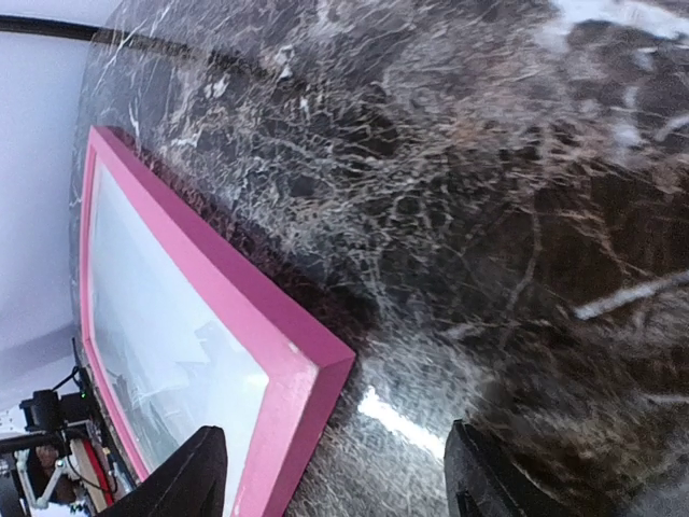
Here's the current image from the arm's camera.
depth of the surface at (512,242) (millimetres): 88
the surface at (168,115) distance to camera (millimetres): 230
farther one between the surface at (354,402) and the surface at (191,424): surface at (191,424)
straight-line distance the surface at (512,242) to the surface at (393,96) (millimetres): 59
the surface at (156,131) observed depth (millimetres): 245
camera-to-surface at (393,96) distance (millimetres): 109
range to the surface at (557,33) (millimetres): 72
